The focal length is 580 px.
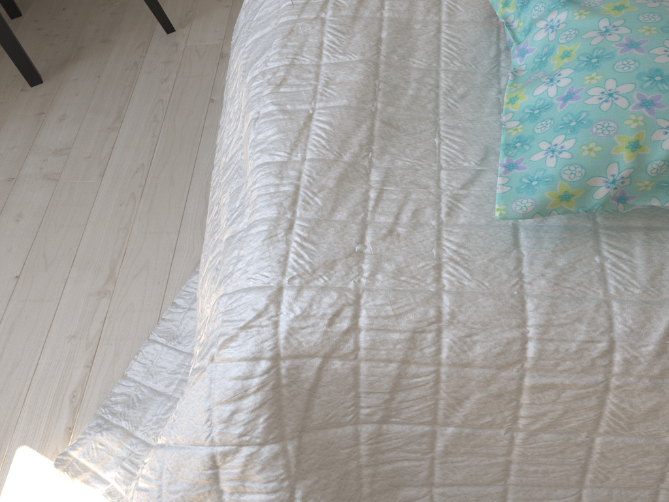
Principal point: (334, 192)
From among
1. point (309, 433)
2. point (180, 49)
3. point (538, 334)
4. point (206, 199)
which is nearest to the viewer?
point (538, 334)

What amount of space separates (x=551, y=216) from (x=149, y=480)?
0.53 m

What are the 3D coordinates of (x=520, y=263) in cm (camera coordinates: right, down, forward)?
(19, 7, 59)

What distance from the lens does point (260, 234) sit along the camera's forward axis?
25.5 inches

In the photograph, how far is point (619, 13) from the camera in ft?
2.00

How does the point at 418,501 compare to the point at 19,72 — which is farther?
the point at 19,72

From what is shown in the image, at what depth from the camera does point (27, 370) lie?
43.9 inches

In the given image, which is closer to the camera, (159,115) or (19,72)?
(159,115)

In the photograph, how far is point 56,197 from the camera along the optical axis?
137 centimetres

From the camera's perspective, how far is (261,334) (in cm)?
59

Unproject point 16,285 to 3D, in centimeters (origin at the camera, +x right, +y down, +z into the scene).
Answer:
(-68, 20, 123)

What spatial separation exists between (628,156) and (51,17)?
1806mm

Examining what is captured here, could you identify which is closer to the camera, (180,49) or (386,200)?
(386,200)

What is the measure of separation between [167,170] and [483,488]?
1.02 metres

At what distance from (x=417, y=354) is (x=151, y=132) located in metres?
1.10

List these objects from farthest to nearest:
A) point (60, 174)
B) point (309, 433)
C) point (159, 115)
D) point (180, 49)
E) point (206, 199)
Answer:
point (180, 49) > point (159, 115) > point (60, 174) > point (206, 199) > point (309, 433)

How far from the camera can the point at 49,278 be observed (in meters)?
1.24

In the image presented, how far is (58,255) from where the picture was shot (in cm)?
127

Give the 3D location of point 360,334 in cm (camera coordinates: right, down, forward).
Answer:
(3, 14, 58)

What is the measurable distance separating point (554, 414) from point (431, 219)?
23cm

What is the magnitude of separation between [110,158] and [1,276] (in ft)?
1.19

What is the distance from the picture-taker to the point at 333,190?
665 millimetres

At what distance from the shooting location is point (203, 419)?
603 millimetres
